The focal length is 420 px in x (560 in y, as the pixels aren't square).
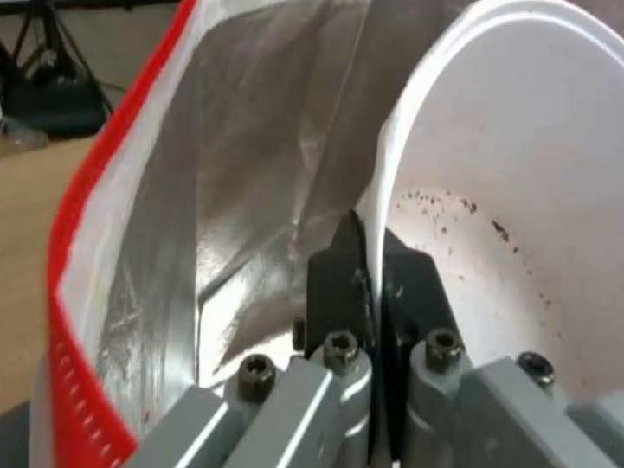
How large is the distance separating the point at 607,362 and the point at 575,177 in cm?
7.7

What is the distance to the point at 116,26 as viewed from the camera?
247.4cm

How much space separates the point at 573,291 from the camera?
22.9cm

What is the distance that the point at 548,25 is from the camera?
0.583 ft

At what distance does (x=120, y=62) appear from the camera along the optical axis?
2269mm

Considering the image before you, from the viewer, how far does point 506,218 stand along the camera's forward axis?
0.234m

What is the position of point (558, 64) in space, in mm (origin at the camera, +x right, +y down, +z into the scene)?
(114, -59, 190)

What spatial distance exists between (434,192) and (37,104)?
1.853 meters

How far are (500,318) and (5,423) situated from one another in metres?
0.353

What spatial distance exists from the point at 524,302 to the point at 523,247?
23 mm

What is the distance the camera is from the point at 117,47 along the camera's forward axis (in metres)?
2.338

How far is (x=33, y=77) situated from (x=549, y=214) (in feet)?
6.680

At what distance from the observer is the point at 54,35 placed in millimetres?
1872

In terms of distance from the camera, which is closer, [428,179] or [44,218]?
[428,179]

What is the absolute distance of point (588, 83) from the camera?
0.196 meters

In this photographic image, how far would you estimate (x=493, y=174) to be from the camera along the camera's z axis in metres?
0.225

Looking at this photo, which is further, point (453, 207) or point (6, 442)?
point (6, 442)

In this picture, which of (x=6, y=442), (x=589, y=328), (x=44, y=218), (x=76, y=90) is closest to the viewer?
(x=589, y=328)

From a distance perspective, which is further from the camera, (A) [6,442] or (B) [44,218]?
(B) [44,218]

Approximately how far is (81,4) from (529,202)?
2.846 metres

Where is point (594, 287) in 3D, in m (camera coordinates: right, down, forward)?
(0.156, 0.022, 0.225)

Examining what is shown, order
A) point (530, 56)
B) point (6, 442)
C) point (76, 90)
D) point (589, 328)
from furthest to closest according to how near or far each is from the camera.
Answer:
point (76, 90) → point (6, 442) → point (589, 328) → point (530, 56)

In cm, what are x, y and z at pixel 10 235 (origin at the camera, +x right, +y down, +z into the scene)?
(-29.8, 0.1, 42.3)
